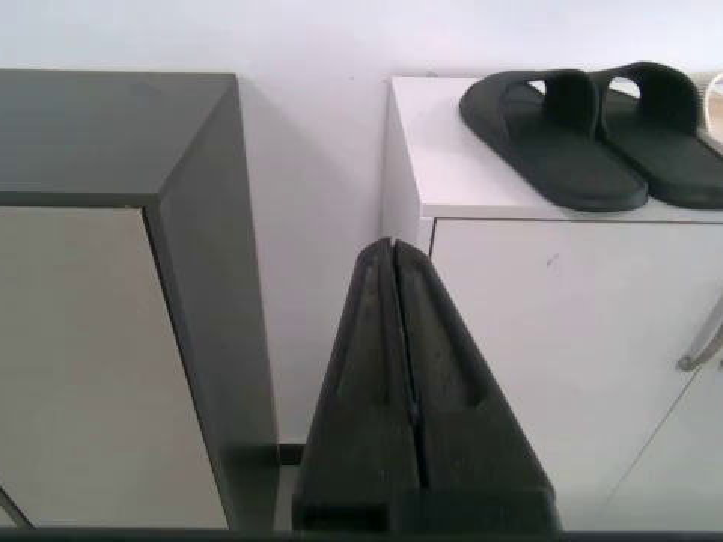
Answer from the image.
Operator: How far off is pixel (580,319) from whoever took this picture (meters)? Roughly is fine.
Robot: I'd say 0.45 m.
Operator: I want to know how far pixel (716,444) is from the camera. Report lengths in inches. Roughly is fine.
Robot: 23 in, roughly.
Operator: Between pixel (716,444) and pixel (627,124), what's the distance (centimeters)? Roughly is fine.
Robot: Somewhere around 41 cm.
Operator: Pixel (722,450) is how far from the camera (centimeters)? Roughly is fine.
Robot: Somewhere near 60 cm.
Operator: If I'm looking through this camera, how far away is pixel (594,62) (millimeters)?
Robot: Roughly 609 mm from the viewpoint.
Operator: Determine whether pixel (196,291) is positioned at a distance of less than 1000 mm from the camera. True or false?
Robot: true
